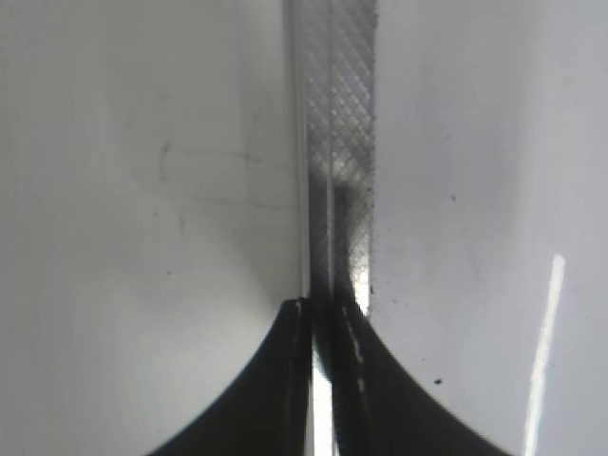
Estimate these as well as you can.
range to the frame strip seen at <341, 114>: 10.3 cm
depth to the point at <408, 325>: 12.4 cm
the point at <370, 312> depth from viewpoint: 12.2 cm
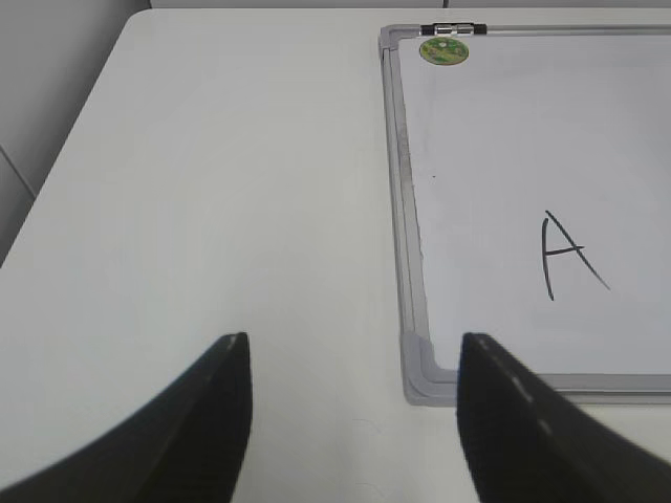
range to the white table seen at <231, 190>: 45.3 cm
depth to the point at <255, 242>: 41.6 cm
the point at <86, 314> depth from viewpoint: 37.7 cm
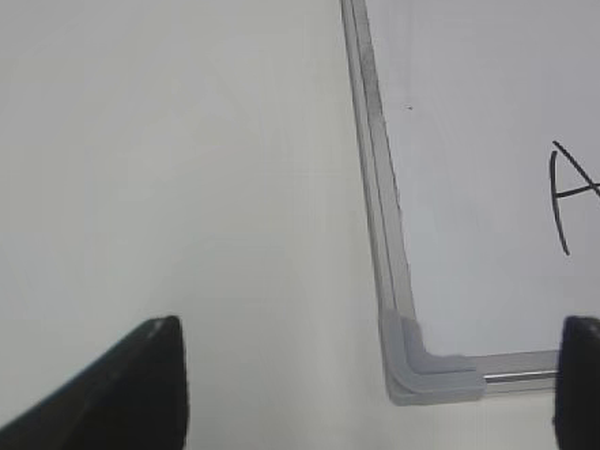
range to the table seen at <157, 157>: 44.4 cm
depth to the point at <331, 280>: 38.0 cm
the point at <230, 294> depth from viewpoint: 38.0 cm
